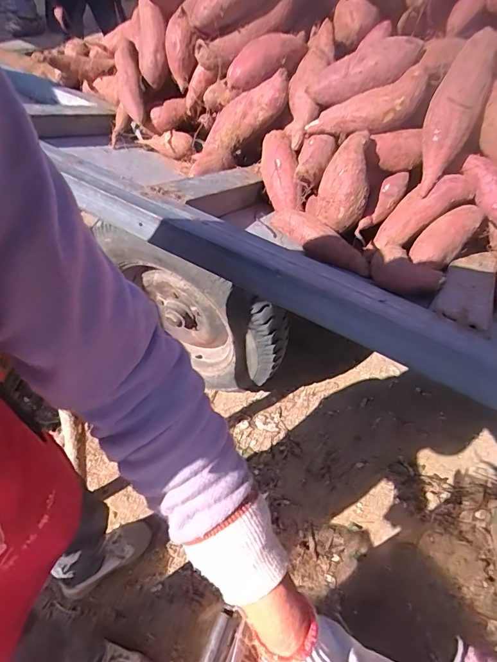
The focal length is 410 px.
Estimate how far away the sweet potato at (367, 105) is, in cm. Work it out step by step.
Edges: (305, 133), (427, 71)
Real size ≈ 18.6 cm
Size in pixels = √((427 − 305)² + (133 − 71)²) = 137 px
Distance from the camera = focal length × real size / size in pixels = 410 × 18.6 / 137 = 55.7 cm
